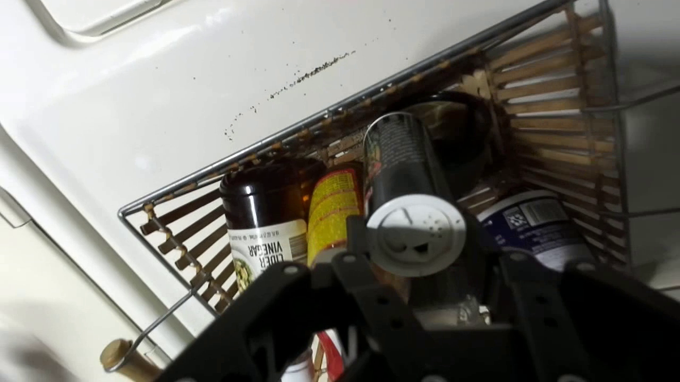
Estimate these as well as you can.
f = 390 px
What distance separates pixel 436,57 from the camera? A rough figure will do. 24 cm
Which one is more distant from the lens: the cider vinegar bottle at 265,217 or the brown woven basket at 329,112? the cider vinegar bottle
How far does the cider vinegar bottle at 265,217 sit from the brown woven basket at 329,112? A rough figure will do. 10 cm
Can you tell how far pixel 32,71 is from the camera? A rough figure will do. 31 cm
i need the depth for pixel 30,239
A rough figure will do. 38 cm
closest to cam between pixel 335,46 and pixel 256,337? pixel 256,337
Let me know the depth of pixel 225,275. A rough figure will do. 34 cm
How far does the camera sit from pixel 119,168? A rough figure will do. 36 cm
